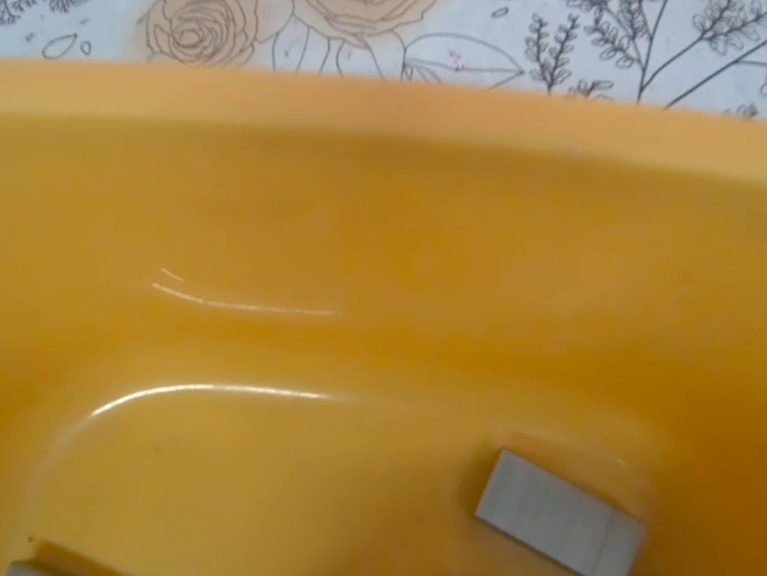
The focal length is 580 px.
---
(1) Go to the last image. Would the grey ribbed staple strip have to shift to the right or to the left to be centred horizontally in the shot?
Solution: left
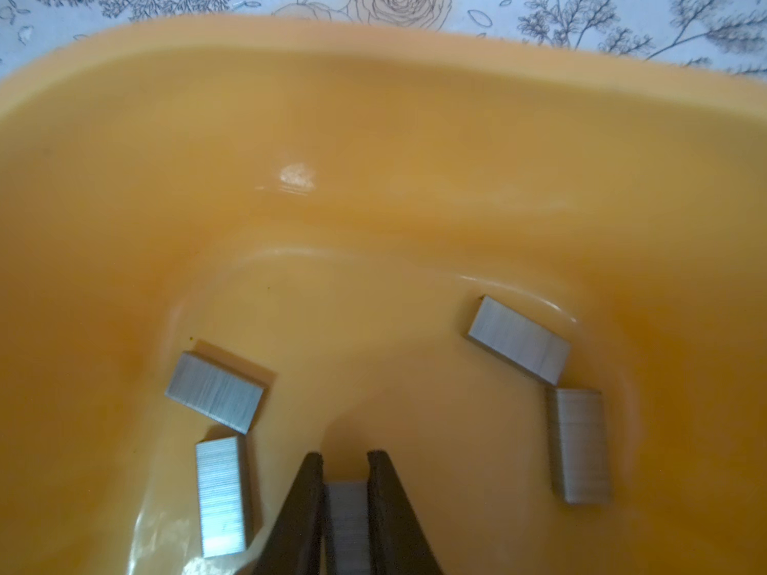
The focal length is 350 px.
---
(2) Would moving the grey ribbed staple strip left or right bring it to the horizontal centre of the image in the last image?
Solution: right
